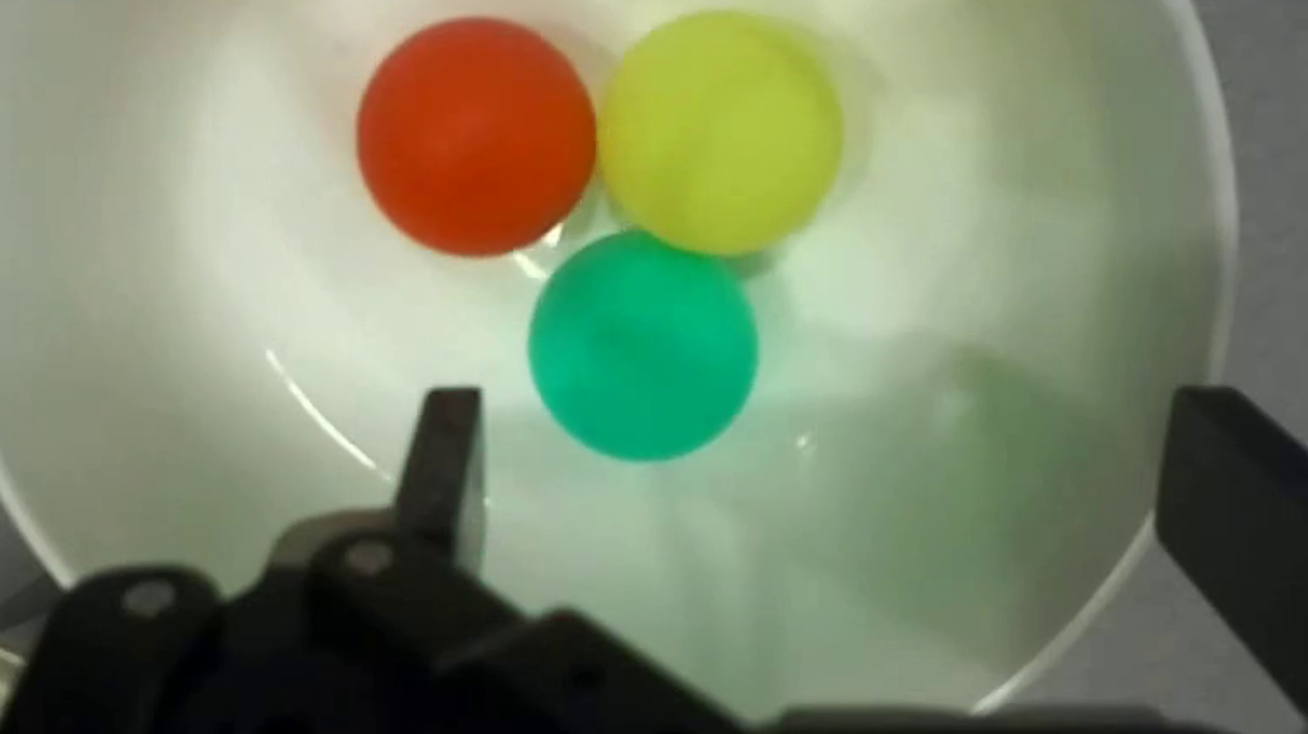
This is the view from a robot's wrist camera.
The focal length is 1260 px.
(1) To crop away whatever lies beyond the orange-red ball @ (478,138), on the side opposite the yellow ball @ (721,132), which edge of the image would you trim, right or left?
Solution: left
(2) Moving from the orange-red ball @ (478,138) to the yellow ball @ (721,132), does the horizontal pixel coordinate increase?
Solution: yes
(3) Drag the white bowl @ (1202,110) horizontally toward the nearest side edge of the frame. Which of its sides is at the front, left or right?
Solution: right
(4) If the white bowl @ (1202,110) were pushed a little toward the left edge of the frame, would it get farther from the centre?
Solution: no
